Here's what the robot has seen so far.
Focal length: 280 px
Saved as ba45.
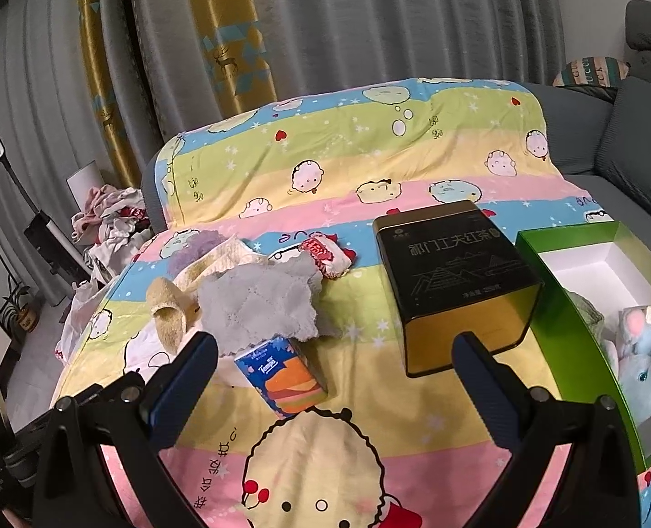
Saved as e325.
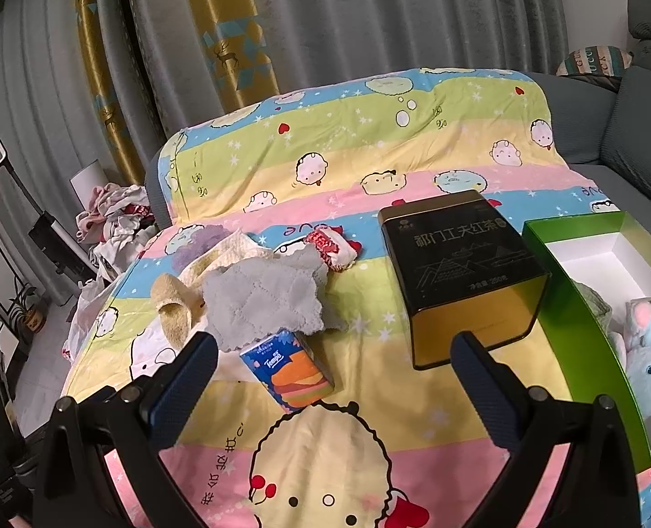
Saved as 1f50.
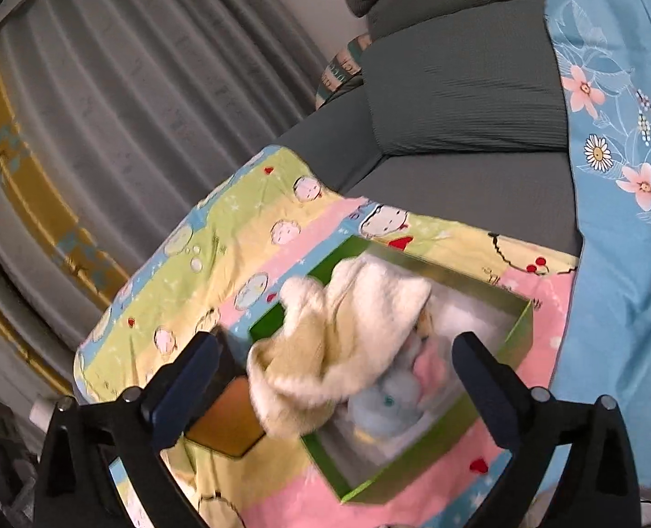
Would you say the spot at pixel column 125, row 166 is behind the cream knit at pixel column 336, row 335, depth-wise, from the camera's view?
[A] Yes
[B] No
A
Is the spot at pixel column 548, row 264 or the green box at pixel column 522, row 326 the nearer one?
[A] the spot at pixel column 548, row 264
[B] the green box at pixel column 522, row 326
B
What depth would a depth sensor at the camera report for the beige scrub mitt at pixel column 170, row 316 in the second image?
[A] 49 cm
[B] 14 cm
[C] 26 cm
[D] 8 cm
C
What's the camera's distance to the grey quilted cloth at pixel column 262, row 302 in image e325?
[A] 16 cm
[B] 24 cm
B
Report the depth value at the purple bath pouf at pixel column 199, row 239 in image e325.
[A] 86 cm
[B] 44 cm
B
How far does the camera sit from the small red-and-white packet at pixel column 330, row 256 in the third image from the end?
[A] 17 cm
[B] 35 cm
B
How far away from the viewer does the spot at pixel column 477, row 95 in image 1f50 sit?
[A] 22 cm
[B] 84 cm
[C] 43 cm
C
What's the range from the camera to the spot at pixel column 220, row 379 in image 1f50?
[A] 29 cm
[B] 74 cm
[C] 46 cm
A
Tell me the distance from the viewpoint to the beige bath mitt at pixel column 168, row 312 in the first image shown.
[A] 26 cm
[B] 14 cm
A
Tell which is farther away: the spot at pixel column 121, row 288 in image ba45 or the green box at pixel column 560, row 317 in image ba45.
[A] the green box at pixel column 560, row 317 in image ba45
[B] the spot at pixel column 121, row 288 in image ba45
B
